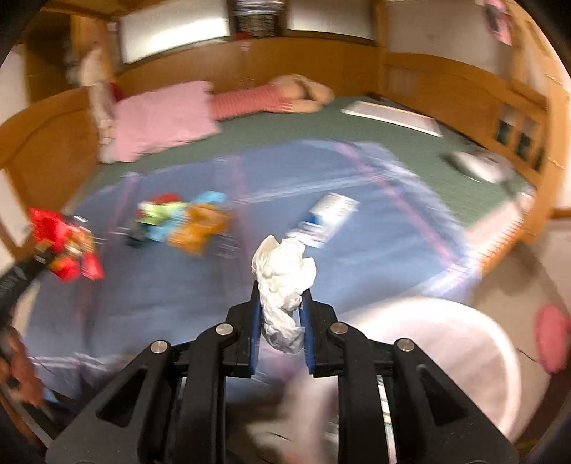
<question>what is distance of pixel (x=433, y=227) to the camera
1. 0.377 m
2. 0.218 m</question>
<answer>1</answer>
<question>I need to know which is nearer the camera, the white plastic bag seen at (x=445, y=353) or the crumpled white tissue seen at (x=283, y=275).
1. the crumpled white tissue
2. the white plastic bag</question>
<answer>1</answer>
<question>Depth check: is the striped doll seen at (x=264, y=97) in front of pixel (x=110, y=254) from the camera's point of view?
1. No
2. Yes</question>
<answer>1</answer>
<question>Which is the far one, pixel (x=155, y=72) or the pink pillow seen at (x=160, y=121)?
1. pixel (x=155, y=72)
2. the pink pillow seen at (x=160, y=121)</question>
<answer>1</answer>
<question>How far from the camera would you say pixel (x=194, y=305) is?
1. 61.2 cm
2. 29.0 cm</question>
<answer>2</answer>
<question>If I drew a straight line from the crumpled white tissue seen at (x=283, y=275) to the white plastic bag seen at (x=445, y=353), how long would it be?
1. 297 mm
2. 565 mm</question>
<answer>1</answer>
